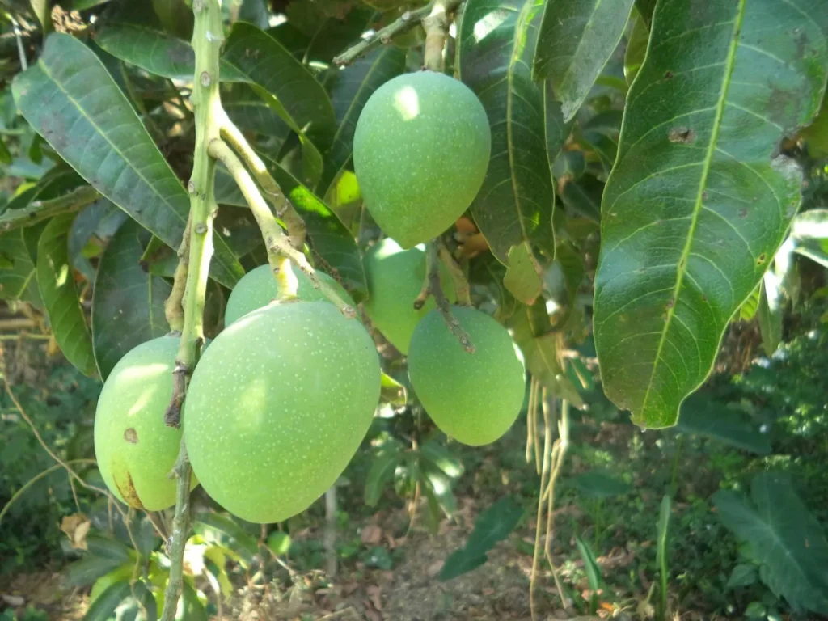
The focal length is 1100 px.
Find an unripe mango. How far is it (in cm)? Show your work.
Location: (280, 407)
Edge pixels: (226, 509), (335, 306)
Size in the image = sqrt((335 - 226)^2 + (509 - 306)^2) = 230 px
Real size: about 8.6 cm
Depth = focal length * real size / size in the image = 1100 * 8.6 / 230 = 41.1 cm
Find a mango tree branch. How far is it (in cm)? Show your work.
Location: (274, 234)
Edge pixels: (213, 141), (350, 317)
Size in the image = sqrt((350 - 213)^2 + (317 - 141)^2) = 223 px
Real size: about 8.7 cm
Depth = focal length * real size / size in the image = 1100 * 8.7 / 223 = 42.9 cm
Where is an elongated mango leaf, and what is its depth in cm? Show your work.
Location: (108, 142)
Edge pixels: (39, 61), (230, 286)
Size in the image = sqrt((230 - 39)^2 + (286 - 61)^2) = 295 px
Real size: about 13.8 cm
Depth = focal length * real size / size in the image = 1100 * 13.8 / 295 = 51.5 cm
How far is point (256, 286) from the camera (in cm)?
48.2
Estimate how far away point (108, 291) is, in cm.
63.9
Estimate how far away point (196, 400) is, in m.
0.413
